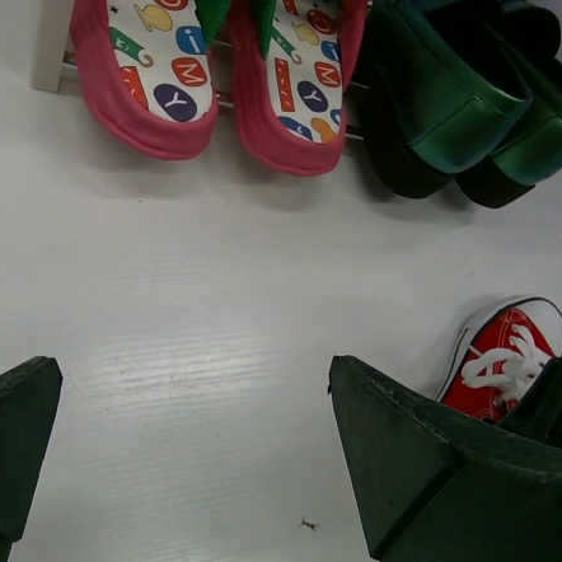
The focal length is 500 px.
Relative to the end effector, the red sneaker falls on the right.
In the gripper's forward direction, the gap from the tips to the flip-flop at pixel (295, 50) measures 28.5 cm.
The flip-flop at pixel (295, 50) is positioned to the gripper's right.
